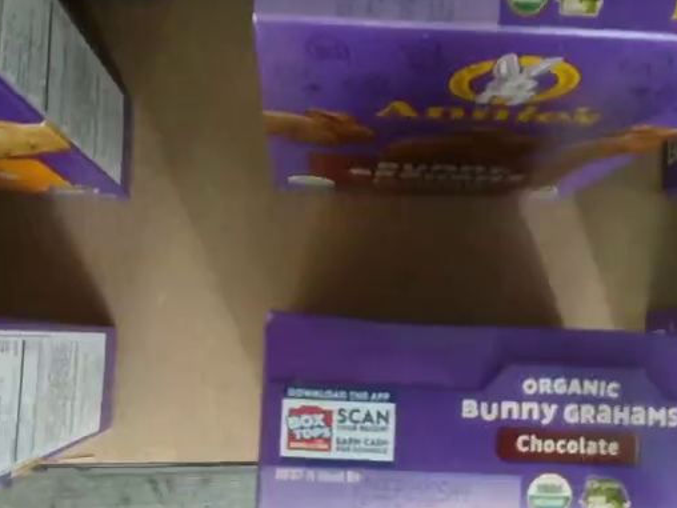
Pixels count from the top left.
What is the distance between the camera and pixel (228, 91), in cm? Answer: Roughly 38.6cm from the viewpoint.
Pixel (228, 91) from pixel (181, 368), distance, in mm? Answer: Somewhere around 133mm.
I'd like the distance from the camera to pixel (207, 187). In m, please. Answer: Somewhere near 0.381m.
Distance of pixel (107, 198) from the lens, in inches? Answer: Pixel (107, 198) sits about 14.9in away.
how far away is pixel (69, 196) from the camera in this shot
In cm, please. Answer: Close to 37.6cm.
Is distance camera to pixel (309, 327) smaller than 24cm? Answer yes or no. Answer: yes
